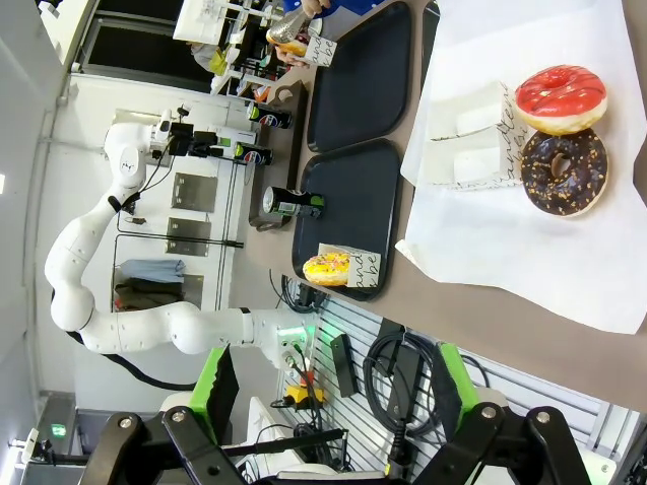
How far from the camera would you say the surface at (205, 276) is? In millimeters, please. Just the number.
4390
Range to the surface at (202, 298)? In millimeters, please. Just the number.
4389
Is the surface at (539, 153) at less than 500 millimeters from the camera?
yes
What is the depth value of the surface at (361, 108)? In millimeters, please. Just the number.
649
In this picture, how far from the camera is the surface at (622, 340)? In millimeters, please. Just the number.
235
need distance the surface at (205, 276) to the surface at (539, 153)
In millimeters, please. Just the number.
4450
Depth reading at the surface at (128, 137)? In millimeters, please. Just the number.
830
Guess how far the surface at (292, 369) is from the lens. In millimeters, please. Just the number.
1011
